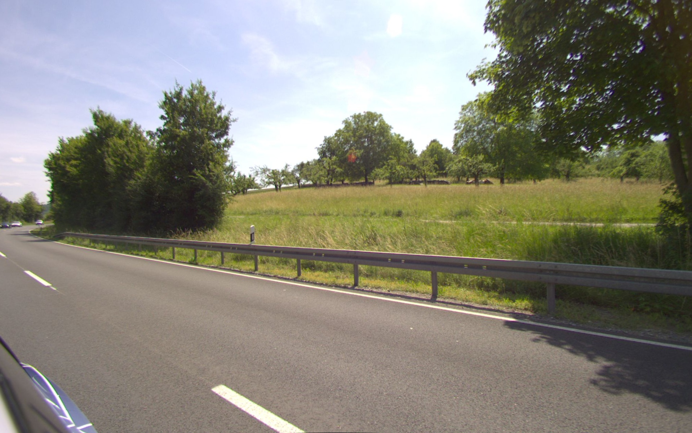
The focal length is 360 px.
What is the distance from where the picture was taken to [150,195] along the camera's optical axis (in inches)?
1021

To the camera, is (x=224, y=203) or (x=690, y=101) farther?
(x=224, y=203)

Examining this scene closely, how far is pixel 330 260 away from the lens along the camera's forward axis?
8.66m

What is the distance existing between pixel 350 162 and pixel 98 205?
33.1 metres

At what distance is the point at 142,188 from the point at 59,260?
446 inches

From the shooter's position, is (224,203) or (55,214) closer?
(224,203)

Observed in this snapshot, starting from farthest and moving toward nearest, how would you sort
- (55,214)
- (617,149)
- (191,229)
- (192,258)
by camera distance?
(55,214)
(191,229)
(192,258)
(617,149)

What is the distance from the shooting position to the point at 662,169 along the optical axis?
137 ft

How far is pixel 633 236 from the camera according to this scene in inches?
338

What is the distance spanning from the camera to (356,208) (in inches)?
1098

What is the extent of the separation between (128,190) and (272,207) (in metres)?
11.9

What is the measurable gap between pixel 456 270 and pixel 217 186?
1834cm

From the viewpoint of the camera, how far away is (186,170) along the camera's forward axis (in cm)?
2361

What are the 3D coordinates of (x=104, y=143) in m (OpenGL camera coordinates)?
(-23.84, 7.03, -36.29)

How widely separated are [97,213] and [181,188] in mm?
26783

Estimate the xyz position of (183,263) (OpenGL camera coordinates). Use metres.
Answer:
(-6.27, -1.88, -14.38)

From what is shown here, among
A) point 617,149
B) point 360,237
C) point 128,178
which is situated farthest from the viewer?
point 128,178

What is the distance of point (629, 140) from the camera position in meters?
9.87

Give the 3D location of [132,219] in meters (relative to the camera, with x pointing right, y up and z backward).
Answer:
(-15.71, -0.28, -27.10)

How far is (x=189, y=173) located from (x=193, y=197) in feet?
5.45

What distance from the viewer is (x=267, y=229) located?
1872 centimetres

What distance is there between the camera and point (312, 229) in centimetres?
1595
